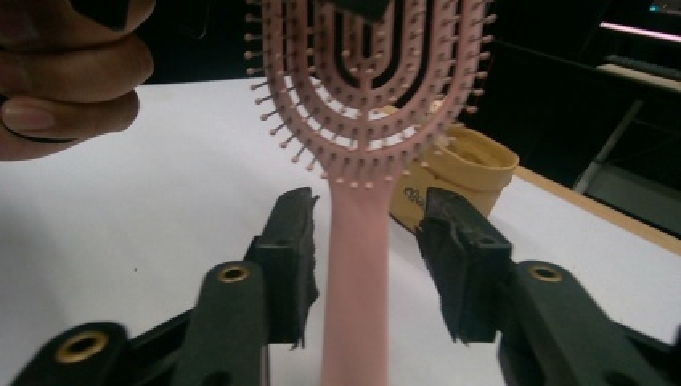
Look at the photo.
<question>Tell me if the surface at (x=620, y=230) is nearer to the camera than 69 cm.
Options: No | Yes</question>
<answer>Yes</answer>
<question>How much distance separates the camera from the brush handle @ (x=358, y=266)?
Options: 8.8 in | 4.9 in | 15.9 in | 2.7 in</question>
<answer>4.9 in</answer>
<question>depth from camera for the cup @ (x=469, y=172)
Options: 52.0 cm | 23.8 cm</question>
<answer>23.8 cm</answer>
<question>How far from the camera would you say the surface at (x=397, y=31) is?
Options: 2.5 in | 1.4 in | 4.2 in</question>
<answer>4.2 in</answer>
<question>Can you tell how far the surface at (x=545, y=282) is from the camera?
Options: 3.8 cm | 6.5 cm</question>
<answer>6.5 cm</answer>
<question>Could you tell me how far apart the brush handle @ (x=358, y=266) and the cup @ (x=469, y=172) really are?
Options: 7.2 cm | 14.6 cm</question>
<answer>14.6 cm</answer>
